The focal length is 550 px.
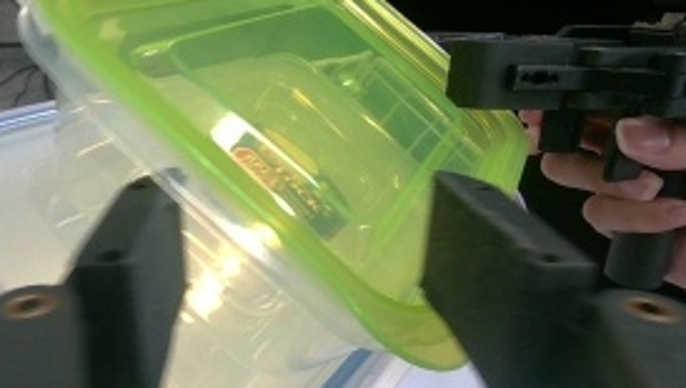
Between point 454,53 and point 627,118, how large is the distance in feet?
0.237

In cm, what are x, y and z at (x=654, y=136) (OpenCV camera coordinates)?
(11.3, -2.1, 21.8)

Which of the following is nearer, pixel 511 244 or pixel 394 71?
pixel 511 244

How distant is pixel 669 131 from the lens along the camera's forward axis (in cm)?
21.8

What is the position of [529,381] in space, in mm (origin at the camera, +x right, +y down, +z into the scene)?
(30, 31, 91)

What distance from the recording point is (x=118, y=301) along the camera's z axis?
0.073 meters

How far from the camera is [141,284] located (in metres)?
0.076

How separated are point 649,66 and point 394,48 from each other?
0.326ft

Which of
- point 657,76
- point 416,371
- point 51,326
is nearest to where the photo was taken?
point 51,326

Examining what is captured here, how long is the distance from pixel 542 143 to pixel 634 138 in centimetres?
4.3

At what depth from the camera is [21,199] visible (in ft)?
0.428

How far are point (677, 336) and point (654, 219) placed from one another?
0.200 m

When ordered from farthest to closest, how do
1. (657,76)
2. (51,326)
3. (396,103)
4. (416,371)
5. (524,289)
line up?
(416,371), (396,103), (657,76), (524,289), (51,326)

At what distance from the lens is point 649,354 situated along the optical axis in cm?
7.2

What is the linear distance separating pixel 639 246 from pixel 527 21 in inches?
36.05

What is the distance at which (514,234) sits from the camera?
0.094m

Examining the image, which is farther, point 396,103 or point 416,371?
point 416,371

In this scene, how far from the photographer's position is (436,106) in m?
0.252

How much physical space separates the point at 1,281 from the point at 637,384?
0.120 m

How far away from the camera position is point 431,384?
0.566m

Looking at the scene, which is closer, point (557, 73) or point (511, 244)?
point (511, 244)

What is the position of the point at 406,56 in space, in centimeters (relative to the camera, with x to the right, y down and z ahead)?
(2.7, -6.1, 25.4)

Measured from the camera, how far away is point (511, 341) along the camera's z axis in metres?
0.089
